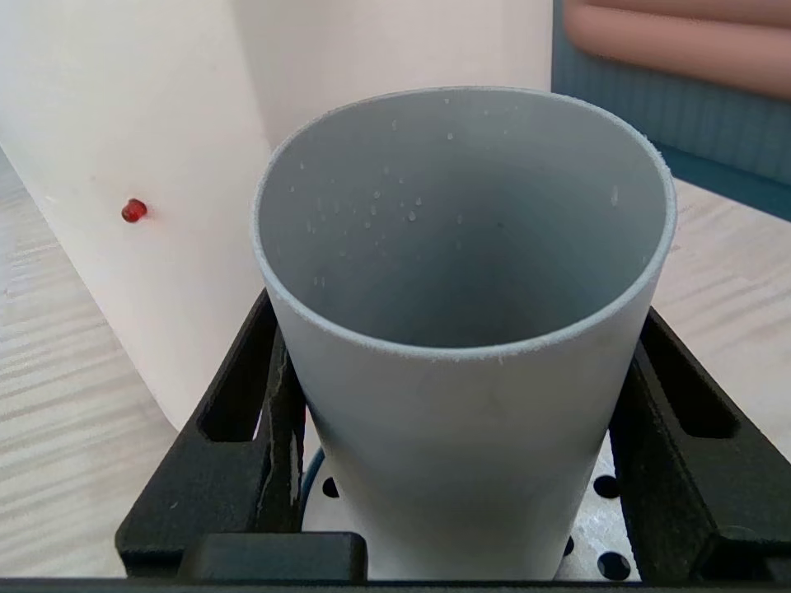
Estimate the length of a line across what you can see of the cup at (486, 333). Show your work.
Real span: about 5.1 cm
Opposite edges: (283, 333), (638, 333)
Apparent span = 638 - 283 = 355 px
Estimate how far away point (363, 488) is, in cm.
9.9
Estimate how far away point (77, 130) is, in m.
0.143
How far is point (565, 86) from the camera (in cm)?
128.7
